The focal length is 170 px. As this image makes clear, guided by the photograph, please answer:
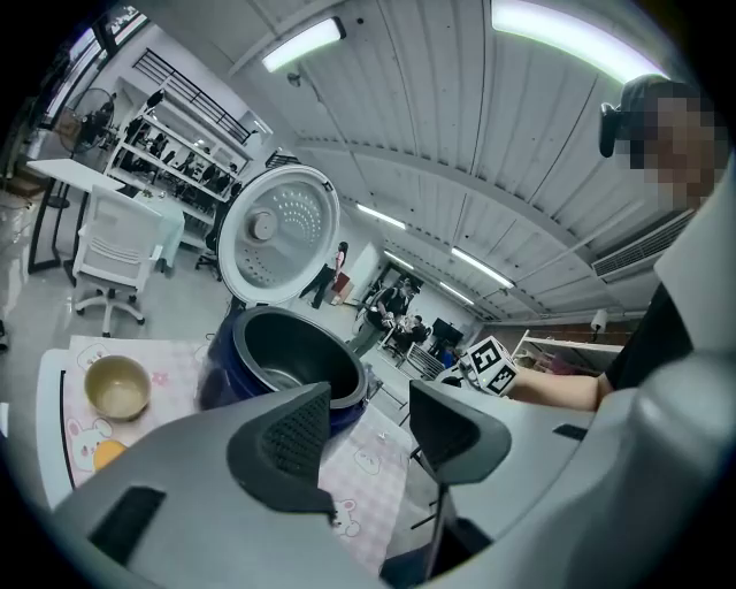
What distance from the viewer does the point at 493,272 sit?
2.586 meters

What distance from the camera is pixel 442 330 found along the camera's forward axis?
4.190 m

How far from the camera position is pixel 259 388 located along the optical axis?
15.8 cm

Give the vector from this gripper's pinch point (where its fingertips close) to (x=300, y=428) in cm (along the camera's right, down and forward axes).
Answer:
(-3.8, 0.6, -4.5)

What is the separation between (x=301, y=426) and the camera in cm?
6.7

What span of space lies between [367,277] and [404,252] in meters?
1.263

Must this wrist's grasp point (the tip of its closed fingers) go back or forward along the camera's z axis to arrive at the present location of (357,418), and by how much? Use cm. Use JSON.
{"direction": "forward", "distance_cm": 10.6}

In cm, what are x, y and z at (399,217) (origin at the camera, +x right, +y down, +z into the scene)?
(76.8, -187.9, 382.5)

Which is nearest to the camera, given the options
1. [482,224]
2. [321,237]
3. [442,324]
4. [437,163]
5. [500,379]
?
[500,379]

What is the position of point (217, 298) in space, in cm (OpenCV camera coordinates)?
(-177.1, 0.4, 170.6)

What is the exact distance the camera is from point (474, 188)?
5.296ft

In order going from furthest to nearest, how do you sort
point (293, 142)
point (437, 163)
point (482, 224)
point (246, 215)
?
point (293, 142), point (482, 224), point (437, 163), point (246, 215)

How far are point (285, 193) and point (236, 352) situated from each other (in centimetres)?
24.0

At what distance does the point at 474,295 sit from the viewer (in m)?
4.093

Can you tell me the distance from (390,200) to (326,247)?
357.7 centimetres

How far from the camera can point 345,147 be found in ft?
7.357

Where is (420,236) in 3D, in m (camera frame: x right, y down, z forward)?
(1.227, -1.418, 3.774)

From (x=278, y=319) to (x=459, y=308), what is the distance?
15.348 feet

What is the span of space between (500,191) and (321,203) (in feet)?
7.376

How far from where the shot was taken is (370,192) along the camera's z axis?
11.426ft

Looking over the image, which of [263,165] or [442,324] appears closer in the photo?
[263,165]

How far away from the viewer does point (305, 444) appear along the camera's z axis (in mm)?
66

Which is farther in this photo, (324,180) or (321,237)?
(321,237)

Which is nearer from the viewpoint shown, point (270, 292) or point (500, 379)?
point (500, 379)

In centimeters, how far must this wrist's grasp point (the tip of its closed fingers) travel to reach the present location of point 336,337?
29.4

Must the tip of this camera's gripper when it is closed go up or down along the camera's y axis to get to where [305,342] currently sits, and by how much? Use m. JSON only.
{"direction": "down", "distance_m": 0.046}

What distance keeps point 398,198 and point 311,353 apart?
3.542 meters
